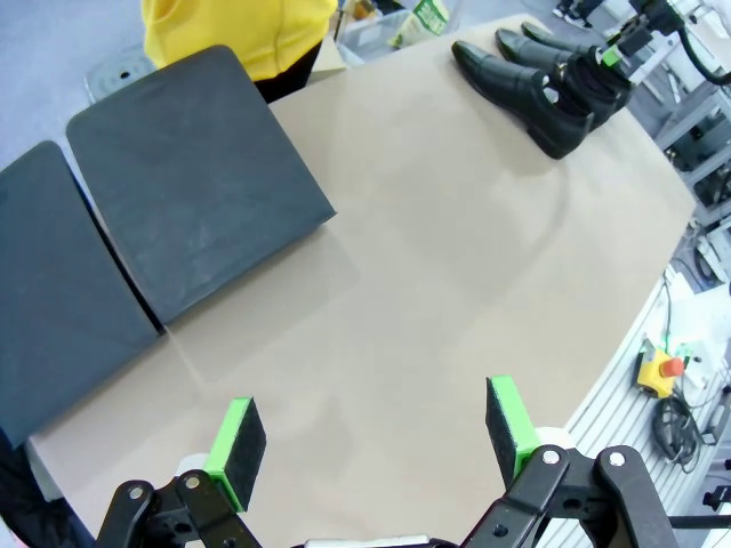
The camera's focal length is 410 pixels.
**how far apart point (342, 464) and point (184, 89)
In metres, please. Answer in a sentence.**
From point (342, 464) to point (184, 89) it is 0.446 m.

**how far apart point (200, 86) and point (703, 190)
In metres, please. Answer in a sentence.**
From point (200, 86) to point (703, 190) it is 3.062 m.

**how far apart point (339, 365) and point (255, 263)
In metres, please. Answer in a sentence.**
From point (339, 365) to point (255, 263) it is 0.148 m.

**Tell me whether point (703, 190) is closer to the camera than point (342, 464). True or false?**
False

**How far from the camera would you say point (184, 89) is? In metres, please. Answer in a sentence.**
Along the camera's viewing axis, point (184, 89) is 0.390 m out.

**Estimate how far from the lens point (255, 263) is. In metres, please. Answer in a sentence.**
The range from the camera to point (255, 263) is 0.409 m.

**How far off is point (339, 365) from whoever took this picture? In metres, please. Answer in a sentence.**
The camera sees point (339, 365) at a depth of 0.456 m.

